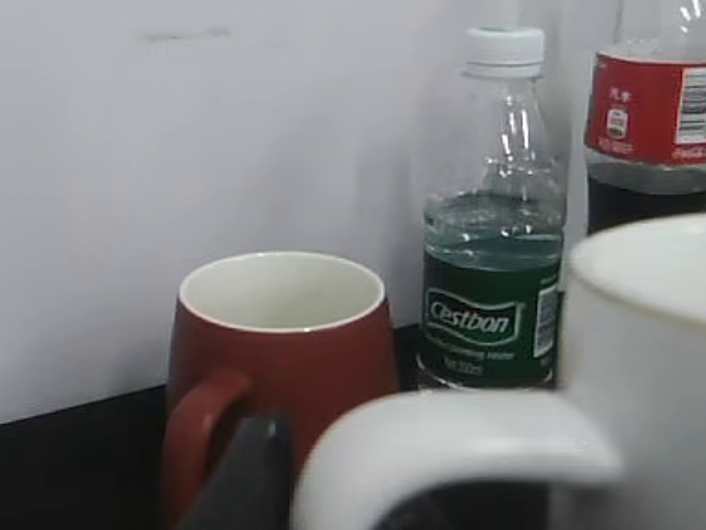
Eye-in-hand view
How far does the camera sit from the spot at pixel (274, 169)?
(a) 0.986m
(b) 0.489m
(c) 0.243m
(d) 0.120m
c
I'm wondering how far the spot at pixel (530, 369) is from the spot at pixel (180, 268).
(a) 0.044m
(b) 0.094m
b
What's the depth of the spot at pixel (180, 268) in this frame?
(a) 0.238m
(b) 0.138m
a
